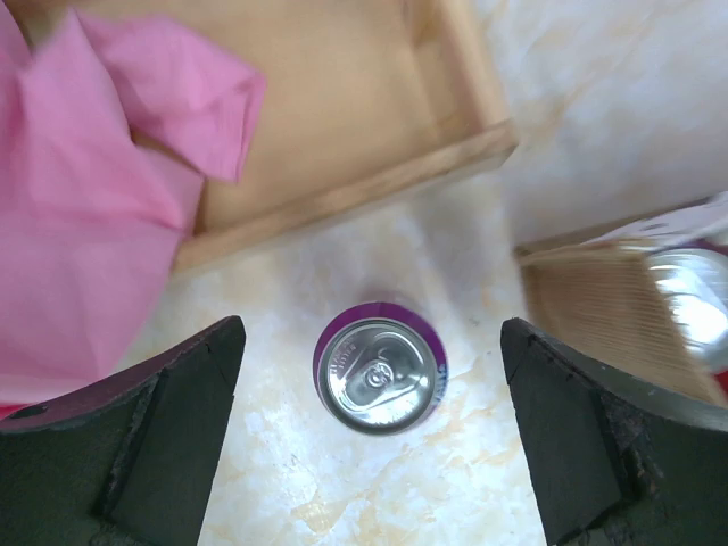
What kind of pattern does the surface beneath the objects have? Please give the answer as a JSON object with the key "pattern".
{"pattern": "marbled"}
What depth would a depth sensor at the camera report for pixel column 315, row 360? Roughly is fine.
21 centimeters
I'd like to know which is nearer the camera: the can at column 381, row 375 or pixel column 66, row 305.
the can at column 381, row 375
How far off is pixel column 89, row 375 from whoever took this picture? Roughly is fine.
22 centimeters
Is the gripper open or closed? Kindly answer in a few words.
The gripper is open.
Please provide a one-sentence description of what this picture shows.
The picture shows a drink can with a purple rim standing between two dark gripper fingers on a pale surface, with pink fabric draped over a wooden tray at the upper left and a cardboard box holding another can at the right.
